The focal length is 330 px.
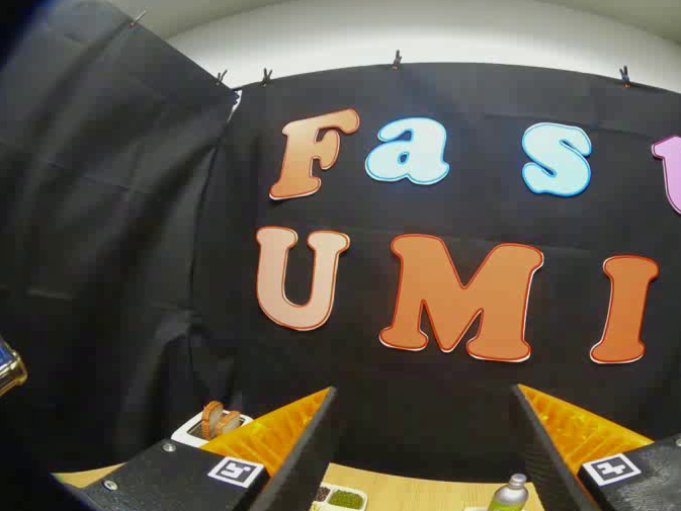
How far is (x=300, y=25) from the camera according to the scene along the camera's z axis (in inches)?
46.02

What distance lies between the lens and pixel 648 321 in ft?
1.629

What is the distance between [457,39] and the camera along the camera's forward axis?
0.859 meters

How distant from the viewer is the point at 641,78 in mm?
575

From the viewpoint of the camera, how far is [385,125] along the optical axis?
34.09 inches

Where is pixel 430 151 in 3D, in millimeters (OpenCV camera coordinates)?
(220, -310, 793)

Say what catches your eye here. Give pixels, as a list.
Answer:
- small green bottle (505, 504)

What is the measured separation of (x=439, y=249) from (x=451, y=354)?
11.08 inches

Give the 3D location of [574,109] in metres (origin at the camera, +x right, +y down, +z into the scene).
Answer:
(0.591, -0.463, 0.641)

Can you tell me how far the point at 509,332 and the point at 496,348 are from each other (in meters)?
0.052

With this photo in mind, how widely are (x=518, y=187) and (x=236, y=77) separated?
50.59 inches

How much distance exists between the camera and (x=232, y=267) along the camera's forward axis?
1018 millimetres

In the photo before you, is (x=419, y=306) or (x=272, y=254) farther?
(x=272, y=254)

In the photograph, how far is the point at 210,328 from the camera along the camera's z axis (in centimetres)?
97.9

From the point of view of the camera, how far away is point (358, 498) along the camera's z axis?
0.507 m

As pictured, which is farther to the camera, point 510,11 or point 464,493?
point 510,11

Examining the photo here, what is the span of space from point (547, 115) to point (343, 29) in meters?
0.932
